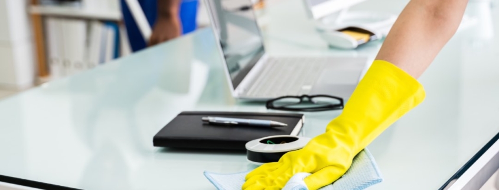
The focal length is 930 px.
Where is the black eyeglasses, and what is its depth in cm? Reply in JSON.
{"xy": [306, 103], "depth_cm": 169.7}
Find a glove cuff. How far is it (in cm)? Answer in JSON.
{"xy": [377, 103], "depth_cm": 133.4}
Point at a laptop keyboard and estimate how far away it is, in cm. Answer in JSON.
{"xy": [287, 77], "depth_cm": 183.9}
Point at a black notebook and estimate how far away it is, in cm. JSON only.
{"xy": [222, 134], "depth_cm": 147.1}
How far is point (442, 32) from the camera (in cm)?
139.3
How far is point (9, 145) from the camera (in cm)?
152.8
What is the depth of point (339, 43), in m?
2.126
